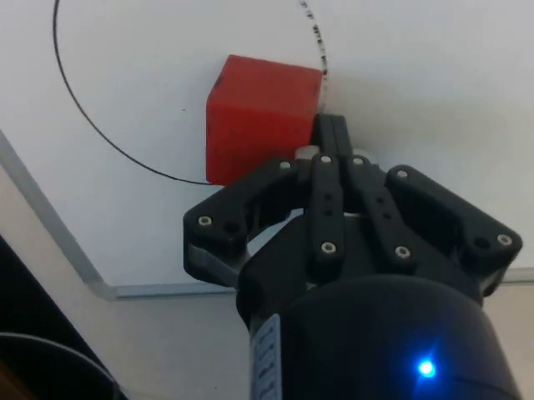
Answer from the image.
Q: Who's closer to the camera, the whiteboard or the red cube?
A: the red cube
